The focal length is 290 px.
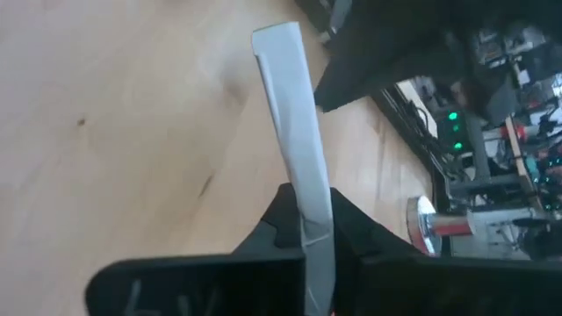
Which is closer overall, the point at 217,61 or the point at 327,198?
the point at 327,198

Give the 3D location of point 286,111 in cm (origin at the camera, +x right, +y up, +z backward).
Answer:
(0.1, 1.1, -7.1)

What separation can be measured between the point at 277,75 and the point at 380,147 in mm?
413

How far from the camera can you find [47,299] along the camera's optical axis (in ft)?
0.438

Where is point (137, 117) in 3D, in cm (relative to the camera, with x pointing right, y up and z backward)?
(-9.3, 2.6, -18.5)

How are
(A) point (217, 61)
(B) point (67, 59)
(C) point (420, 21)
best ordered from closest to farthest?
1. (C) point (420, 21)
2. (B) point (67, 59)
3. (A) point (217, 61)

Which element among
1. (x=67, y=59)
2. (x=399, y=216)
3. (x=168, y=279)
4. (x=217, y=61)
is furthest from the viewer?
(x=399, y=216)

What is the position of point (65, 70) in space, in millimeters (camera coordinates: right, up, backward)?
(-123, 49, -161)

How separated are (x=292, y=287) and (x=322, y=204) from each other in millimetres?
43

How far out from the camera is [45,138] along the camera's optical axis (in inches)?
5.79

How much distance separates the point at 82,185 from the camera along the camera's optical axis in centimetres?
15.4

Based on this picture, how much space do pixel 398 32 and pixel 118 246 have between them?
189 mm

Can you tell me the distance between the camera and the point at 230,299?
0.036 m

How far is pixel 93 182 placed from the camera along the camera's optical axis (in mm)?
158

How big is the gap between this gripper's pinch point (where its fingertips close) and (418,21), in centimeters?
10.7

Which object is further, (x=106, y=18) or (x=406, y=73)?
(x=106, y=18)

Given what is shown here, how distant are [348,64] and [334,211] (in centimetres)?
10.3

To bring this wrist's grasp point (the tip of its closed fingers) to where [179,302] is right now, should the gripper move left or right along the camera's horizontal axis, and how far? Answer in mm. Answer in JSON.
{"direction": "left", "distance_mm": 23}

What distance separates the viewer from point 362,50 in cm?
15.1

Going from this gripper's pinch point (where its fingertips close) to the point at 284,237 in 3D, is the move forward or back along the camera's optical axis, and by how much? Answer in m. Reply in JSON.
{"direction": "back", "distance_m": 0.043}

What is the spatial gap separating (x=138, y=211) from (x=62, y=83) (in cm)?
8.4

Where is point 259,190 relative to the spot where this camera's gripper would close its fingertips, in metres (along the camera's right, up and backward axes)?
(-0.029, -0.010, -0.137)

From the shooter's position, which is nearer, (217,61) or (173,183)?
(173,183)

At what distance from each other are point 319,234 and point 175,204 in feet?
0.450

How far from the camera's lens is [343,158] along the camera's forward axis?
14.18 inches

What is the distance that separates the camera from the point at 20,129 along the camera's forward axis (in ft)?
0.462

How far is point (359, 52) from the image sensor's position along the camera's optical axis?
153 millimetres
